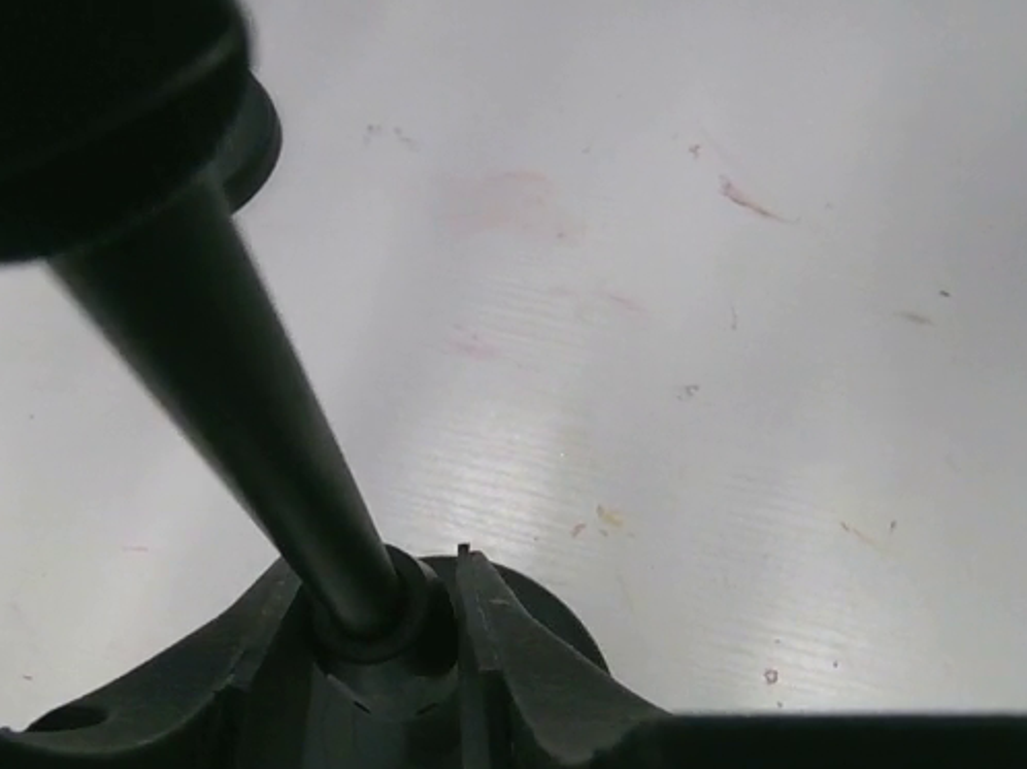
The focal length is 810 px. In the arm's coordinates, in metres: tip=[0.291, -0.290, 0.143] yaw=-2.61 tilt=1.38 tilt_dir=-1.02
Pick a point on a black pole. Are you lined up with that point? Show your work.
Black pole: pixel (172, 287)
Spot straight below the gripper: (440, 710)
Gap right in the picture ≈ 0.000 m
Gap up in the picture ≈ -0.018 m (measured in the arm's xy plane; from this camera angle, the point appears above the landing spot)
Picture right, in the arm's axes = (cos(yaw), sin(yaw)) = (cos(-2.61), sin(-2.61)) = (-0.862, -0.507)
Picture up, in the arm's axes = (-sin(yaw), cos(yaw)) = (0.507, -0.862)
Move = gap right × picture right + gap up × picture up = 0.000 × (-0.862, -0.507) + (-0.018) × (0.507, -0.862) = (-0.009, 0.016) m
Target = tip + move = (0.291, -0.290) + (-0.009, 0.016) = (0.282, -0.274) m
Length of the move = √((-0.009)² + 0.016²) = 0.018 m
Lined up (within 0.02 m)? 0.018 < 0.02, so yes
